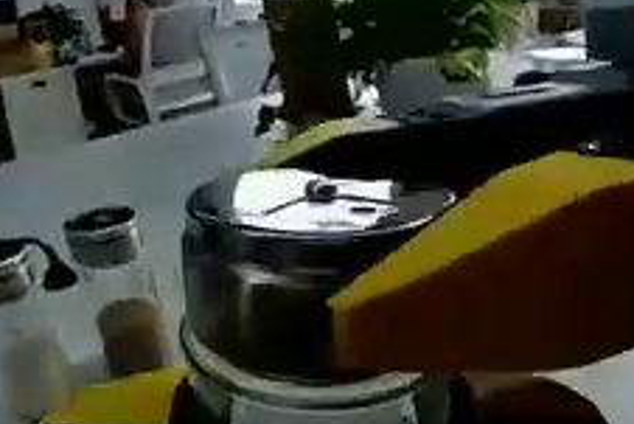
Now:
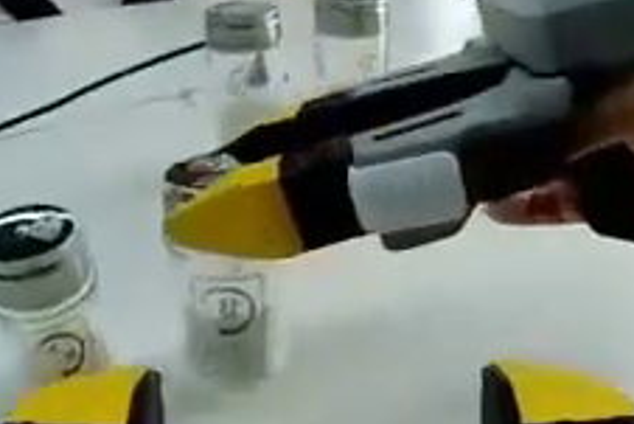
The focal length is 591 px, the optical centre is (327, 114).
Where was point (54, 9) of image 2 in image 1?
out of view
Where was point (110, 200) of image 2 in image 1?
out of view
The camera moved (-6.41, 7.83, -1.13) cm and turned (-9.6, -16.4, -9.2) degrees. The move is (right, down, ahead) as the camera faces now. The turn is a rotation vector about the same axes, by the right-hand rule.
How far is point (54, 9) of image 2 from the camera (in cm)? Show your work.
Same point in image 1: out of view, so can't triangulate
Estimated depth ≈ 111.9 cm
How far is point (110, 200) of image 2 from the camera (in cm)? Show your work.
Same point in image 1: out of view, so can't triangulate
Estimated depth ≈ 40.3 cm
